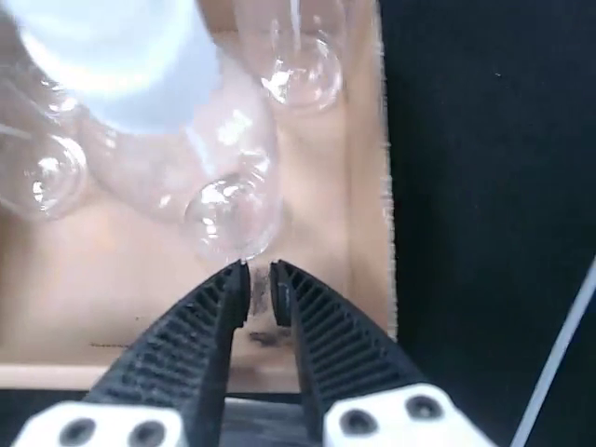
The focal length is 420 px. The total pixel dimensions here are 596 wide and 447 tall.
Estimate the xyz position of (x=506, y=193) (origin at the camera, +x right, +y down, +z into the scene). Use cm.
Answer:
(8.8, -1.1, 17.6)

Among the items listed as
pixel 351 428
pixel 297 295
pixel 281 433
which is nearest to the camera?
pixel 351 428

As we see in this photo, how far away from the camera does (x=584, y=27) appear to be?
7.72 inches

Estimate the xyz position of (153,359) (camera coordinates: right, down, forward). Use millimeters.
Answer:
(-31, 31, 93)

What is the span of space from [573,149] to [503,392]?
0.344 feet

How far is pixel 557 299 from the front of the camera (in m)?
0.16

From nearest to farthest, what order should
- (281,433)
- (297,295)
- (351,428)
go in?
(351,428) → (297,295) → (281,433)

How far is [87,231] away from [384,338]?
5.28 inches

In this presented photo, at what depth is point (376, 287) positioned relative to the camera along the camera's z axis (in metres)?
0.13

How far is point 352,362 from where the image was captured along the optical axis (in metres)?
0.09

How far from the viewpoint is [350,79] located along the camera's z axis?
175 millimetres

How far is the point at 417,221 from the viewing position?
0.573ft

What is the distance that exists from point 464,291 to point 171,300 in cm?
11.5

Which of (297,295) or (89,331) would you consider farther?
(89,331)

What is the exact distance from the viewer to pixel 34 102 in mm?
185

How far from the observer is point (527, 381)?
15.7 cm

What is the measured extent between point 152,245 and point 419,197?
112mm

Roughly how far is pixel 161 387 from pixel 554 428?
14.5cm

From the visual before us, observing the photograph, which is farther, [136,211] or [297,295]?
[136,211]

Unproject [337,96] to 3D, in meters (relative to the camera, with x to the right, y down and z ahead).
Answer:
(0.019, -0.053, 0.182)

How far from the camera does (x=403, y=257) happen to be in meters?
0.17

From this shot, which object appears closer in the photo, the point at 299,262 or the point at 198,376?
the point at 198,376

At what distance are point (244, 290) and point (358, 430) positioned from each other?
0.194 feet
